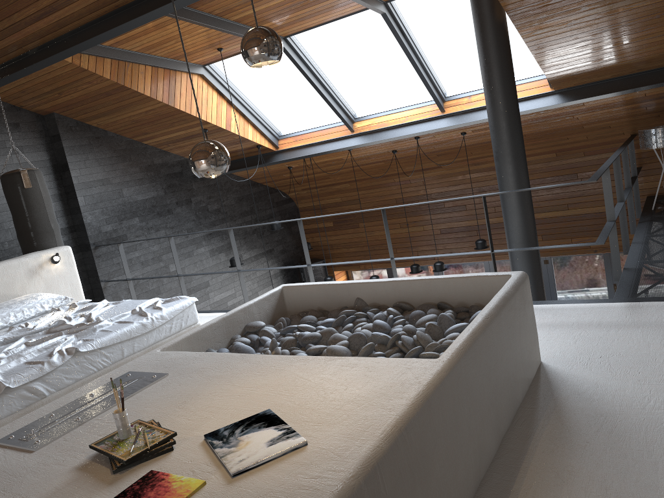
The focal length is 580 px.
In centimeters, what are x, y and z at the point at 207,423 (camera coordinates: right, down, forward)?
(-48, 67, 220)

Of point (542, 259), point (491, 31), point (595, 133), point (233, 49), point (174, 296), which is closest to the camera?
point (491, 31)

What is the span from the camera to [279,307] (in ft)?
14.0

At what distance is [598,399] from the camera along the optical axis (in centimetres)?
293

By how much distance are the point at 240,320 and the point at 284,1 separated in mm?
3307

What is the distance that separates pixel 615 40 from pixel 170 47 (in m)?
4.58

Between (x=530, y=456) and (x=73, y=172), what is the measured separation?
256 inches

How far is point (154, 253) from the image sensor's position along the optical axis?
8.20 metres

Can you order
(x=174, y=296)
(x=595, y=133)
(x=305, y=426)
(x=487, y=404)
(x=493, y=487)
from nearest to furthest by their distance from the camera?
(x=305, y=426), (x=493, y=487), (x=487, y=404), (x=595, y=133), (x=174, y=296)

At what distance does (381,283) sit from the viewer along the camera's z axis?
3874 millimetres

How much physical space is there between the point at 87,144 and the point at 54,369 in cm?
481

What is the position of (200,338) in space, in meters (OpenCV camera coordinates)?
(-0.82, 0.56, 3.59)

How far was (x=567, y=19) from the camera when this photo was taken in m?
4.96

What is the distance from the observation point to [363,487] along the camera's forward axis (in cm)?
165

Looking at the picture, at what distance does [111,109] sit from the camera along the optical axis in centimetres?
700

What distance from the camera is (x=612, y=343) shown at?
3.56 m

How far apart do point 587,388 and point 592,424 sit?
1.24 ft

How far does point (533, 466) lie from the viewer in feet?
8.16

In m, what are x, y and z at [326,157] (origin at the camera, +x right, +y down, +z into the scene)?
(-0.08, -1.39, 8.81)

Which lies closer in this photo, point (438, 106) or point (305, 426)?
point (305, 426)

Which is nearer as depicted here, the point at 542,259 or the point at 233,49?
the point at 233,49

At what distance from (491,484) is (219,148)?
5.79ft

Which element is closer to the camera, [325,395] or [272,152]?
[325,395]
